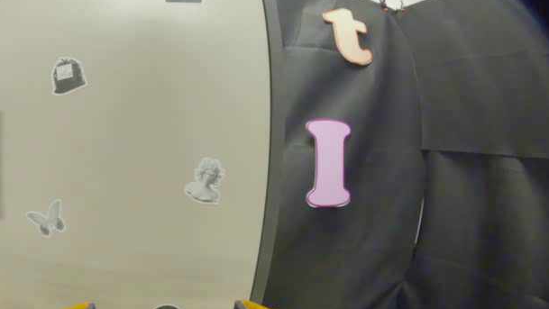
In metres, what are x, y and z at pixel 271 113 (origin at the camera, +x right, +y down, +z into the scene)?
(-0.001, -0.053, 0.337)

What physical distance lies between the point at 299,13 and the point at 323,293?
1.139m

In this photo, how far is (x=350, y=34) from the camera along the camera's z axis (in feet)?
3.253

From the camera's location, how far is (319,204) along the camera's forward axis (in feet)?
3.096

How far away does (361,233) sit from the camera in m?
1.027

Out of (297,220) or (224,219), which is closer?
(224,219)

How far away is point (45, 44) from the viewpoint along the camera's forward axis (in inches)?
9.47

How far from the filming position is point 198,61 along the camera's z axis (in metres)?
0.306

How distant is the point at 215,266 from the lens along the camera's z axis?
1.038 ft

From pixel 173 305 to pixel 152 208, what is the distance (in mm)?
150

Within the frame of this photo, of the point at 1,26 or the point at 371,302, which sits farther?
the point at 371,302

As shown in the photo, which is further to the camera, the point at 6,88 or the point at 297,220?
the point at 297,220

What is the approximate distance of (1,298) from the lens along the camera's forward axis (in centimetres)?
20.7

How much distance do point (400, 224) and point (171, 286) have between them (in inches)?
41.56

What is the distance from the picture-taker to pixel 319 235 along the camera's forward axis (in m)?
0.958

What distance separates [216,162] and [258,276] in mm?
170

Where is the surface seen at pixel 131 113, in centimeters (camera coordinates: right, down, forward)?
(-14.9, -5.5, 28.0)

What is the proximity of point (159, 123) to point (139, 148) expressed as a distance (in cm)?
3.7

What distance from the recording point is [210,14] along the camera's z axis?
31.0 centimetres

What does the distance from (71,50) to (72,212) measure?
21.9cm

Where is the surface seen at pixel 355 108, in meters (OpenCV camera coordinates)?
(0.298, -0.185, 0.991)
